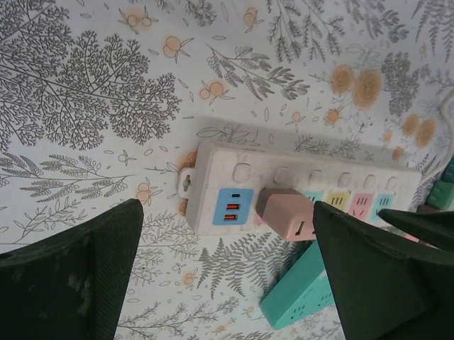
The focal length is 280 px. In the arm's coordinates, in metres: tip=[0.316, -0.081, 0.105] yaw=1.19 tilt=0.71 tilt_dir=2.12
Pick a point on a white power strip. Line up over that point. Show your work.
White power strip: at (362, 188)
Where the gripper would land: (173, 160)
Gap right in the image ~ 0.202 m
Gap up in the image ~ -0.050 m
Image right, in the arm's axes = (cos(yaw), sin(yaw)) = (cos(1.19), sin(1.19)) = (0.372, 0.928)
Image up, in the arm's axes = (-sin(yaw), cos(yaw)) = (-0.928, 0.372)
Move = gap right * image right + gap up * image up = 0.202 * (0.372, 0.928) + (-0.050) * (-0.928, 0.372) = (0.122, 0.169) m
Goal = tip + move = (0.316, -0.081) + (0.122, 0.169) = (0.438, 0.088) m
Distance to move = sqrt(0.122**2 + 0.169**2) = 0.208 m
Lined up before the move (within 0.02 m)? 0.208 >= 0.02, so no
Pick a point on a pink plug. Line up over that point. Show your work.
Pink plug: at (284, 209)
Where the gripper would land: (173, 160)
Gap right in the image ~ 0.066 m
Gap up in the image ~ -0.031 m
Image right, in the arm's axes = (cos(yaw), sin(yaw)) = (cos(1.19), sin(1.19)) = (0.372, 0.928)
Image up, in the arm's axes = (-sin(yaw), cos(yaw)) = (-0.928, 0.372)
Move = gap right * image right + gap up * image up = 0.066 * (0.372, 0.928) + (-0.031) * (-0.928, 0.372) = (0.053, 0.050) m
Goal = tip + move = (0.316, -0.081) + (0.053, 0.050) = (0.369, -0.031) m
Distance to move = sqrt(0.053**2 + 0.050**2) = 0.073 m
Lined up before the move (within 0.02 m)? 0.073 >= 0.02, so no
